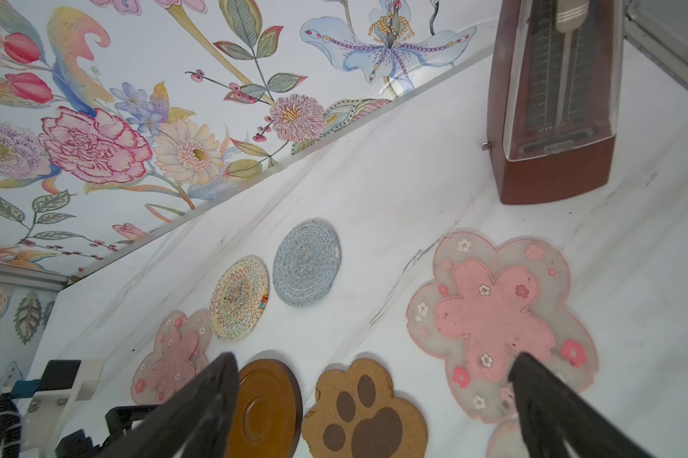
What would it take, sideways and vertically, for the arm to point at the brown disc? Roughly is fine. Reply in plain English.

About 109 mm left and 233 mm down.

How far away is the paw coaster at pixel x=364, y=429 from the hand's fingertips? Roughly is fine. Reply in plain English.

That's about 217 mm.

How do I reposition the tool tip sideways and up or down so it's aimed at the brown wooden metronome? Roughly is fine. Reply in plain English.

122 mm right and 90 mm up, then it's aligned.

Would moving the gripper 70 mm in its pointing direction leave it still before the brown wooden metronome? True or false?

True

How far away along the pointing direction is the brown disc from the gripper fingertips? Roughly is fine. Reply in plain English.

113 mm.

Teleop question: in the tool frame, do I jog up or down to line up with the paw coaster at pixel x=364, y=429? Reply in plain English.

In the gripper's own frame, pointing straight at the paw coaster at pixel x=364, y=429 requires the gripper to move down.

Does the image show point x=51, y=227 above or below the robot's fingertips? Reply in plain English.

Point x=51, y=227 appears above the robot's fingertips in the image.

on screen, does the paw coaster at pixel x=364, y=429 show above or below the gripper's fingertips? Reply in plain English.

In the picture, the paw coaster at pixel x=364, y=429 is below the gripper's fingertips.

